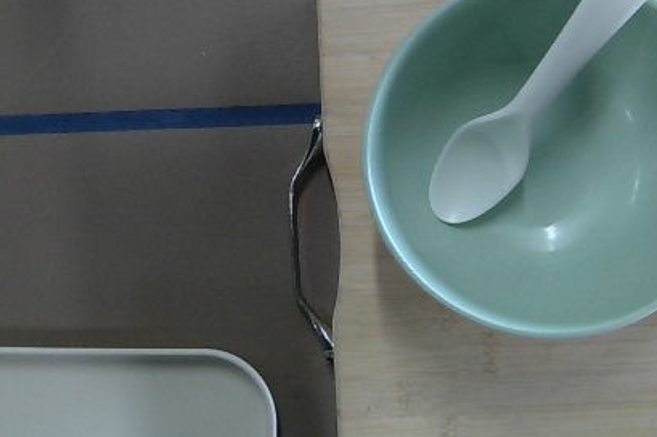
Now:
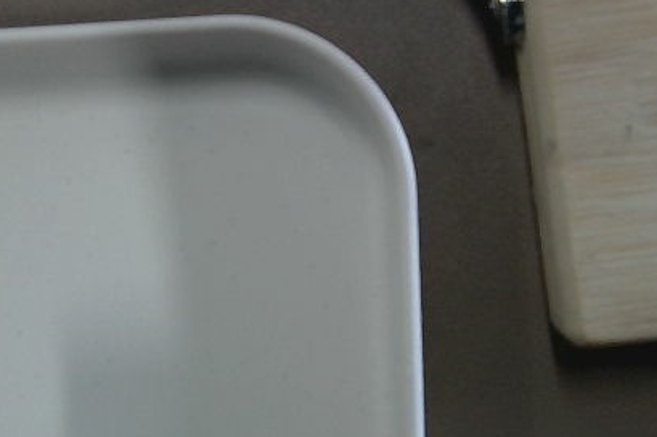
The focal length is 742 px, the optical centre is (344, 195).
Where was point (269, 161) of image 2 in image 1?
[231, 400]
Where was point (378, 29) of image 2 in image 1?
[280, 349]
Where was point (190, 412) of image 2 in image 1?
out of view
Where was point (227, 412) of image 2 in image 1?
out of view
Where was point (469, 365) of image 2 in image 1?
out of view
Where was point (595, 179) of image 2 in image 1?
[354, 426]
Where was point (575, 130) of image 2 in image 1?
[348, 407]
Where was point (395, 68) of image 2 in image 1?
[286, 365]
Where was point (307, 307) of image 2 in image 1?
out of view
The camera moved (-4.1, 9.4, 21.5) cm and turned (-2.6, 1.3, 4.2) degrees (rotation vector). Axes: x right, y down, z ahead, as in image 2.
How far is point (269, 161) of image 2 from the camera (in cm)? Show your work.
Match in image 1: (231, 400)
Lens distortion: small
Without the rotation = (231, 400) rotated by (2.6, -1.3, -4.2) degrees = (229, 373)
Disparity in y = 373 - 161 = 212 px
Pixels from centre = 373 - 195 = 178 px
Depth = (focal length * move down - pixels from centre * move ahead) / disparity = (742 * 9.4 - 178 * 21.5) / 212 = (6974.8 - 3827) / 212 = 3147.8 / 212 = 14.8 cm
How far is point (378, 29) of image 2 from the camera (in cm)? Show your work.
Match in image 1: (280, 349)
Lens distortion: small
Without the rotation = (280, 349) rotated by (2.6, -1.3, -4.2) degrees = (274, 319)
Disparity in y = 319 - 29 = 290 px
Pixels from centre = 319 - 195 = 124 px
Depth = (focal length * move down - pixels from centre * move ahead) / disparity = (742 * 9.4 - 124 * 21.5) / 290 = (6974.8 - 2666) / 290 = 4308.8 / 290 = 14.9 cm
